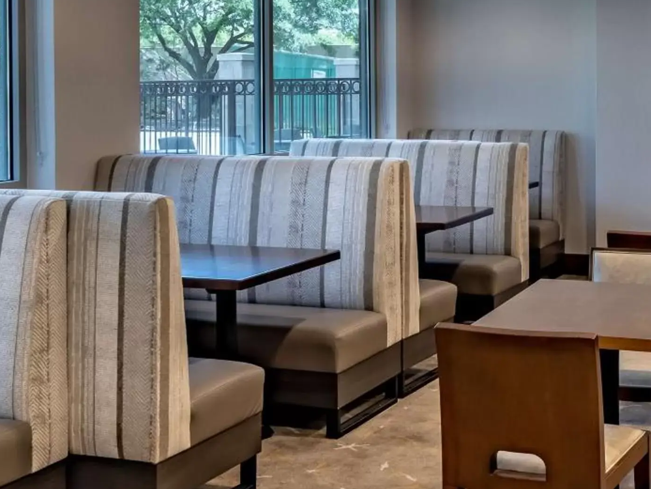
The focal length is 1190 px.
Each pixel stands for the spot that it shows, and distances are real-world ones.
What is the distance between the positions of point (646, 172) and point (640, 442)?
5831 millimetres

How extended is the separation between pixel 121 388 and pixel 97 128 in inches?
107

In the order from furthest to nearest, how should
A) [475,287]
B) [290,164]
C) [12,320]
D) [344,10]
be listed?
1. [344,10]
2. [475,287]
3. [290,164]
4. [12,320]

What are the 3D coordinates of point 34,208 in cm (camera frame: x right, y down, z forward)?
(-85, -10, 348)

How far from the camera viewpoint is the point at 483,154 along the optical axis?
724cm

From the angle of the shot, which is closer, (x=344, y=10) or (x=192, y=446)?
(x=192, y=446)

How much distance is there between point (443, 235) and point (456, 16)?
9.28ft

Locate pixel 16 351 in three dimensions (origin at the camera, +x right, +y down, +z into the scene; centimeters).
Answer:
(-89, 31, 343)

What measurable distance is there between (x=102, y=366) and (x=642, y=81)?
19.9 feet

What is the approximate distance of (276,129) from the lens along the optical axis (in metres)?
7.97

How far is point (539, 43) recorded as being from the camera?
9178mm

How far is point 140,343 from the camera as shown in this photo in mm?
3582

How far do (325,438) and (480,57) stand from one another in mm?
5168

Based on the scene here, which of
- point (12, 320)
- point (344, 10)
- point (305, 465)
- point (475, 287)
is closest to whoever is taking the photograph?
point (12, 320)

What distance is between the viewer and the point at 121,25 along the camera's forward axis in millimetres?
6183

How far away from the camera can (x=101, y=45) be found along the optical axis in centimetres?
605

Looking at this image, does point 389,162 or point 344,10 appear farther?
point 344,10

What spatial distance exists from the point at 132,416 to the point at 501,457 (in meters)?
1.19

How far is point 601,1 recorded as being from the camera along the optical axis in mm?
8769

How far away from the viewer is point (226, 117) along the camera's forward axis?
737 centimetres

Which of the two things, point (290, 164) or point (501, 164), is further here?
point (501, 164)

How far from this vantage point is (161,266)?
11.7 feet

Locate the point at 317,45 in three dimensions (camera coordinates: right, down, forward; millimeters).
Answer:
(-58, -1416, 8436)
